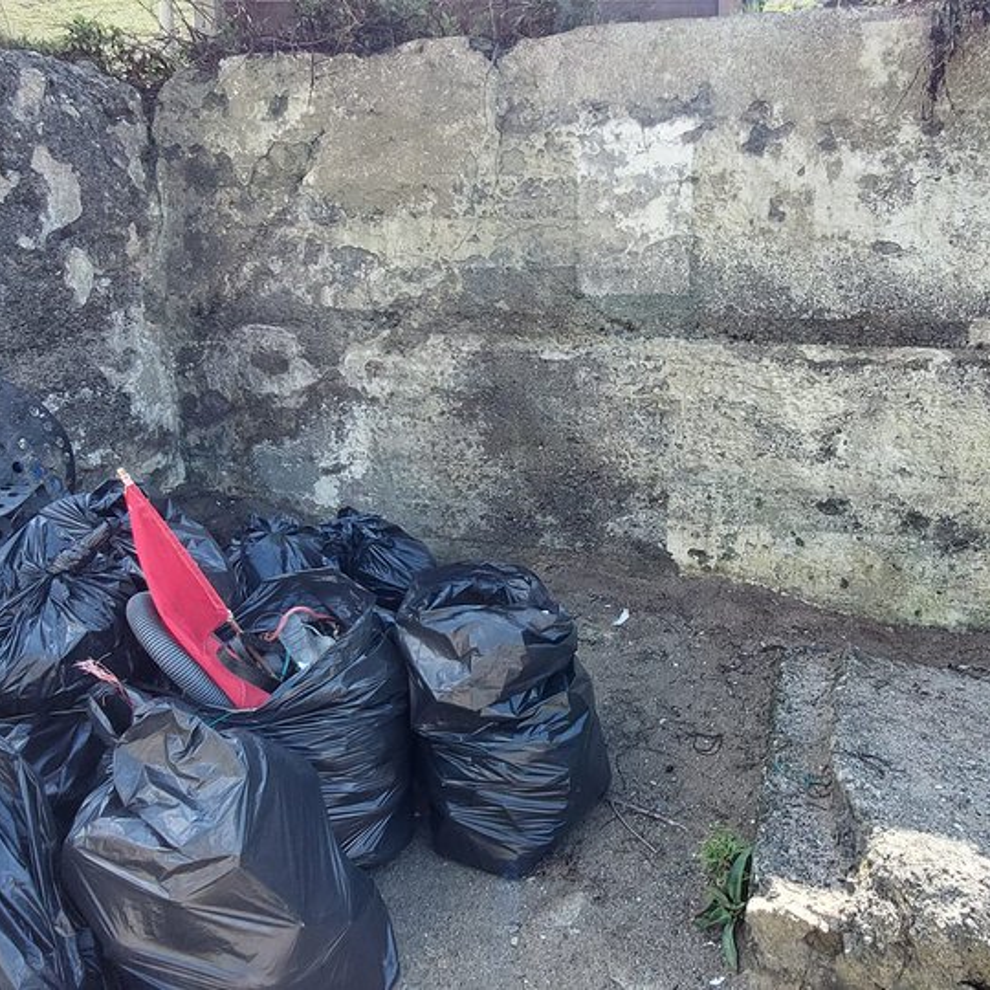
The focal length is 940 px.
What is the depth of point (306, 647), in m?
2.164
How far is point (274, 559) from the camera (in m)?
2.580
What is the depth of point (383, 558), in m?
2.729
